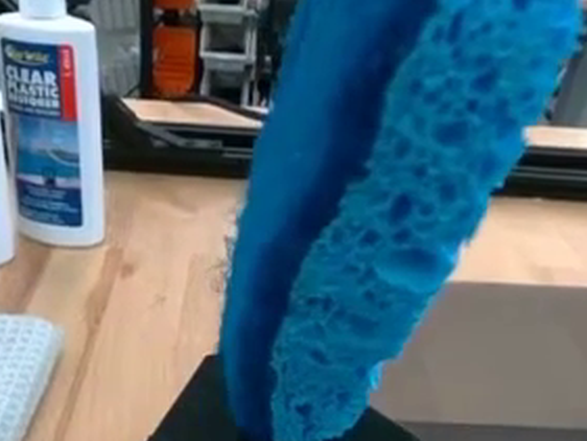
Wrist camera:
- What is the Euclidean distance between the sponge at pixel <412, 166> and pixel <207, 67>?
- About 256.5 cm.
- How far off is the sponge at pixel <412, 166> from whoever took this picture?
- Approximately 6.5 cm.
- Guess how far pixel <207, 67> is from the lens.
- The depth is 254.5 cm.
